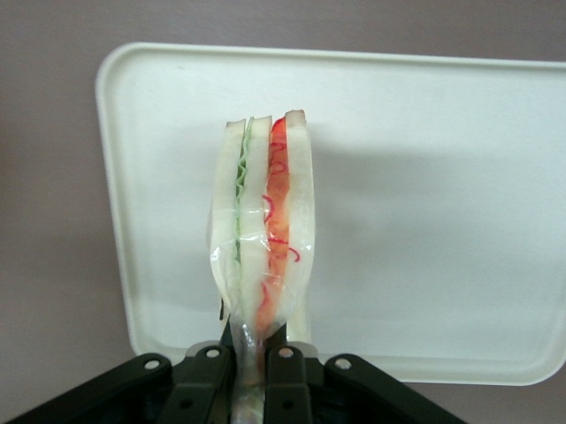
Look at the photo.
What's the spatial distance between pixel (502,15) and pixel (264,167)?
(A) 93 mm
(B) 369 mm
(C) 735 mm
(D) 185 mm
D

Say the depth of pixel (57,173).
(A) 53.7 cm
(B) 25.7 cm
B

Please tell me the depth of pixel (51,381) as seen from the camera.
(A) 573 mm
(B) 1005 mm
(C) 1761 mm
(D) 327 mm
D

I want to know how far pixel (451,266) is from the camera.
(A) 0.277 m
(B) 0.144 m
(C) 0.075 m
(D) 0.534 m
A

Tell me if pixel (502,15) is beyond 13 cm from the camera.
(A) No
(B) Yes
B

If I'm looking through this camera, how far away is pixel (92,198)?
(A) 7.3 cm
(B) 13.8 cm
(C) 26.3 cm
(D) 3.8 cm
C

